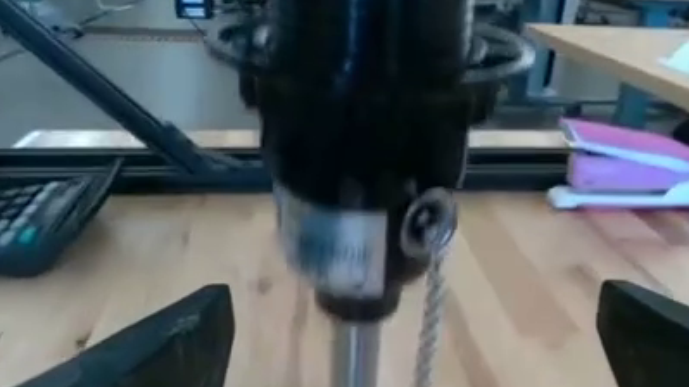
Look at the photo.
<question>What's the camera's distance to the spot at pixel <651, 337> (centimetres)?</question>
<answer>8.6</answer>
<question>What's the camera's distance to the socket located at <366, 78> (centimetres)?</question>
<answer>8.3</answer>
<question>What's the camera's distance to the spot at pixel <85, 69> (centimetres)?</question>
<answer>47.3</answer>
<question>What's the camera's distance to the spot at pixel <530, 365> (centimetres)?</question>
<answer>31.7</answer>
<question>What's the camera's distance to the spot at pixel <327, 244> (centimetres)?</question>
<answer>9.7</answer>
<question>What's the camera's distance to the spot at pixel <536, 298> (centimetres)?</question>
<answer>37.8</answer>
